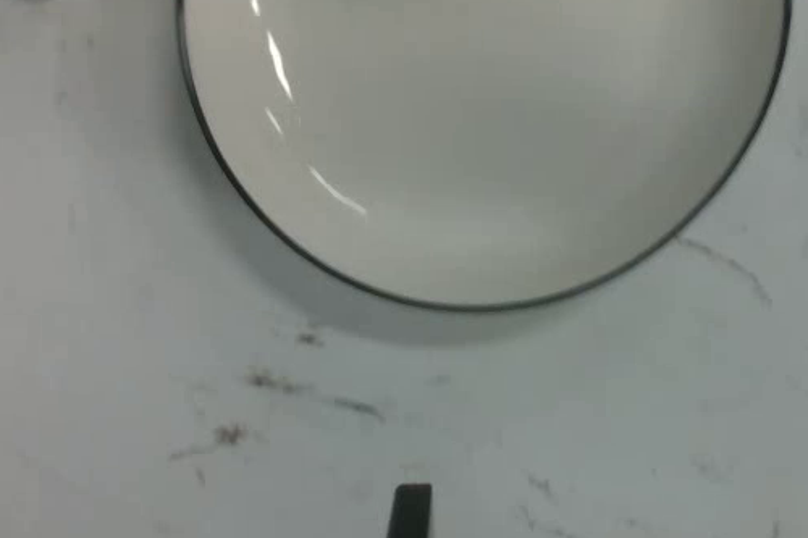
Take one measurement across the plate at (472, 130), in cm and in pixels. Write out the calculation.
Physical size ≈ 16.6 cm
Edge pixels: (204, 130), (755, 130)
Apparent size = 755 - 204 = 551 px
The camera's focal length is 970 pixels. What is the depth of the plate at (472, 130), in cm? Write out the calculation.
Depth = focal length · physical size / apparent size = 970 · 16.6 / 551 = 29.2 cm
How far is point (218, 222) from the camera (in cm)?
32.2
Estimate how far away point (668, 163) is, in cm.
30.4
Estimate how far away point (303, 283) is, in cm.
32.1
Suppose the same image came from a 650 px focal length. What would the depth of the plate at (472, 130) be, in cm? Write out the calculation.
Depth = focal length · physical size / apparent size = 650 · 16.6 / 551 = 19.6 cm
